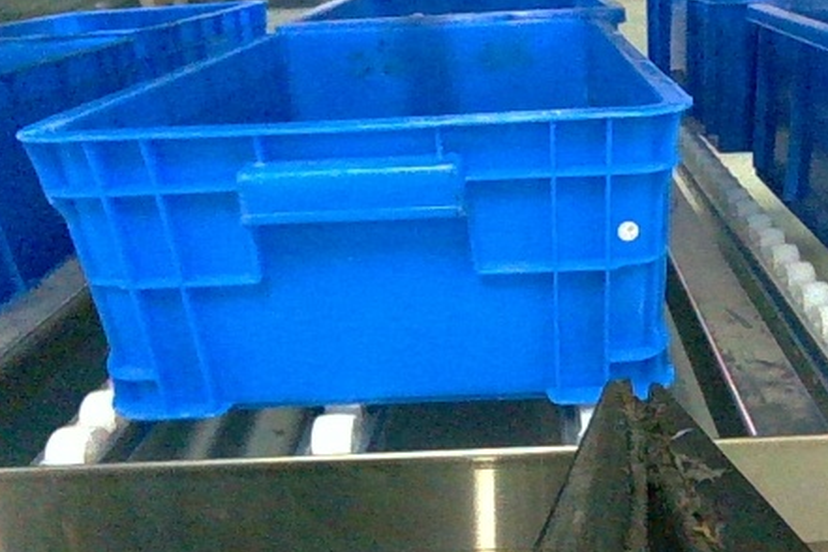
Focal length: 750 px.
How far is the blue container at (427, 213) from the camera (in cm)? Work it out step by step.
Physical size ≈ 28.8 cm
Edge pixels: (72, 228), (667, 203)
Size in the image = √((667 - 72)² + (228 - 203)²) = 596 px
Depth = focal length × physical size / size in the image = 750 × 28.8 / 596 = 36.2 cm
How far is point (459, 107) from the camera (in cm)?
75.3
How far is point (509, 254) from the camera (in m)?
0.36
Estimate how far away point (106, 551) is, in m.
0.36
